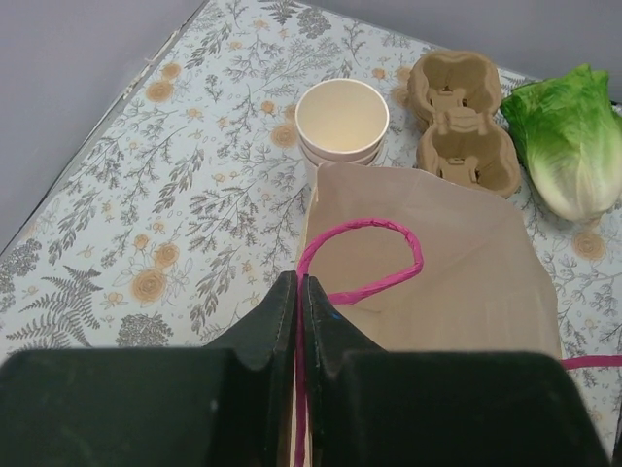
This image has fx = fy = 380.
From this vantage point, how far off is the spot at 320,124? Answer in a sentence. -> The camera's distance to the spot at 320,124 comes out to 14.3 inches.
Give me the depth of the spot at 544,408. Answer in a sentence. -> The spot at 544,408 is at a depth of 1.2 inches.
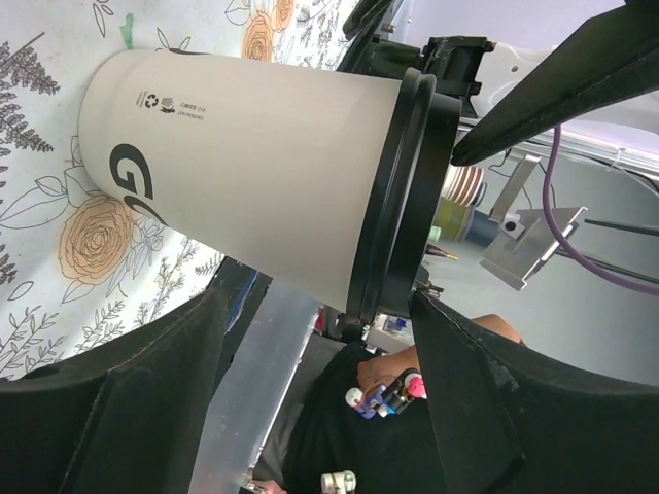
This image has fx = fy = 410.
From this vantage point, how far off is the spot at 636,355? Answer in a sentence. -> The camera's distance to the spot at 636,355 comes out to 104.2 inches.
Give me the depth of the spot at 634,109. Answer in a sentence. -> The spot at 634,109 is at a depth of 14.0 inches.
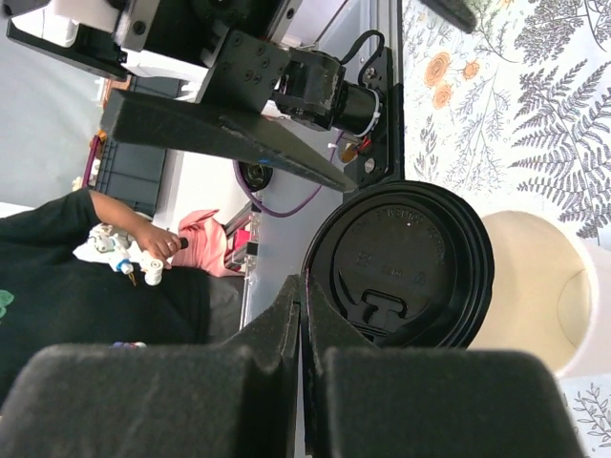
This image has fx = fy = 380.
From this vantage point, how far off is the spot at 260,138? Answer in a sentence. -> The camera's distance to the spot at 260,138 comes out to 7.3 inches.
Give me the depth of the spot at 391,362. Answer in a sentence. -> The spot at 391,362 is at a depth of 1.3 inches.
